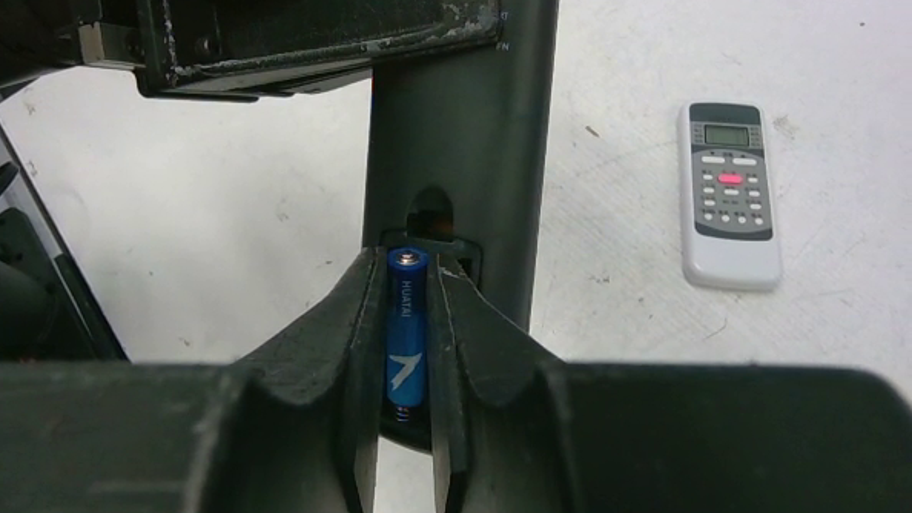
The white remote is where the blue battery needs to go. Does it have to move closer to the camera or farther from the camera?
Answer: farther
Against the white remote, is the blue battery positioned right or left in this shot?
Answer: left
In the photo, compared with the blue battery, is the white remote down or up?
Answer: up
